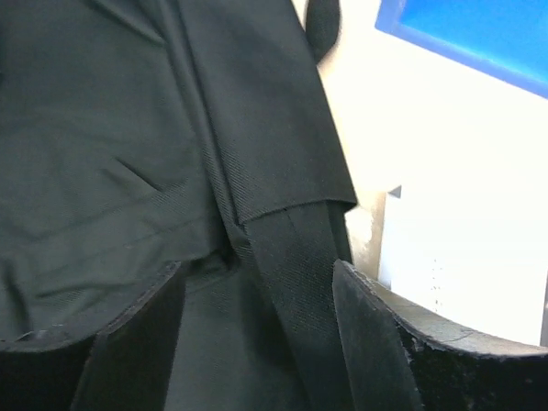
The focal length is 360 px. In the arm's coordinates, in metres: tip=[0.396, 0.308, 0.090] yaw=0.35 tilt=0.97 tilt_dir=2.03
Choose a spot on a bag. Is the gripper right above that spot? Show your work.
Bag: pixel (153, 167)
Where the gripper would land: (266, 267)
Gap right in the image: about -0.066 m
Gap up in the image: about 0.055 m
Image right, in the arm's axes = (cos(yaw), sin(yaw)) = (cos(0.35), sin(0.35)) = (0.939, 0.343)
Image up, in the arm's axes = (-sin(yaw), cos(yaw)) = (-0.343, 0.939)
Move = gap right * image right + gap up * image up = -0.066 * (0.939, 0.343) + 0.055 * (-0.343, 0.939) = (-0.081, 0.029) m
New position = tip + move = (0.396, 0.308) + (-0.081, 0.029) = (0.315, 0.337) m
Length of the move = sqrt((-0.081)^2 + 0.029^2) = 0.086 m
Lined up (within 0.02 m)? 0.086 >= 0.02, so no
